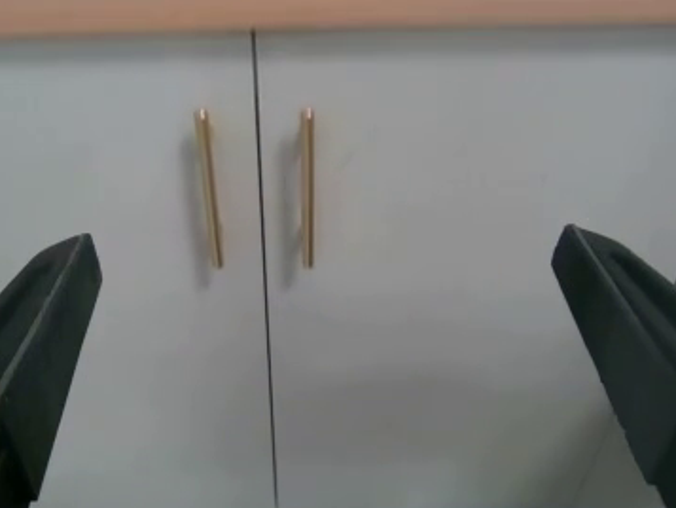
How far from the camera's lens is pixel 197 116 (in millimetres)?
471

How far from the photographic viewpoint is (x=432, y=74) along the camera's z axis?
49.1 cm

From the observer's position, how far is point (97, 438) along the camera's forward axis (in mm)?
727

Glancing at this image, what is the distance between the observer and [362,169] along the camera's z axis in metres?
0.537

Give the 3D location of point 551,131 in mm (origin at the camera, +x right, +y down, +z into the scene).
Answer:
(175, -100, 533)

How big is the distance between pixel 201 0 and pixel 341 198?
0.645 feet

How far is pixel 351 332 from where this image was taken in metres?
0.657

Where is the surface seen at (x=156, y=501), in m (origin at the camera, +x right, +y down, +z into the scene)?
(-0.254, 0.344, 0.830)

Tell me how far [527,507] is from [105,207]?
2.419ft

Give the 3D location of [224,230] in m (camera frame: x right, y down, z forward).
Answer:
(-0.105, -0.021, 0.561)

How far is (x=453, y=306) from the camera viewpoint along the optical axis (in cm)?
64.6

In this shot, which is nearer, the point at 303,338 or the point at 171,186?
the point at 171,186

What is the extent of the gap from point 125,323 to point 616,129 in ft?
1.597

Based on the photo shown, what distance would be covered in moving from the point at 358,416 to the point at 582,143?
0.397 m

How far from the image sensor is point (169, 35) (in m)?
0.446

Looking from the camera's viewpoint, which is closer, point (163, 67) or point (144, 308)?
point (163, 67)

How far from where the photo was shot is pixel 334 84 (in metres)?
0.487

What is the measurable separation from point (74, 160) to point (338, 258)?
0.251 meters

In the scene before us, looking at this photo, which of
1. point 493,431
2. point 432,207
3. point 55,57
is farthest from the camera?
point 493,431

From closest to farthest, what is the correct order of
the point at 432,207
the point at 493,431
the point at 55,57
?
the point at 55,57
the point at 432,207
the point at 493,431

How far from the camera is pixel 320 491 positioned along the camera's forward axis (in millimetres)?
852

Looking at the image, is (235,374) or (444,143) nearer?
(444,143)

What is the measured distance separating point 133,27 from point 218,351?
347 mm
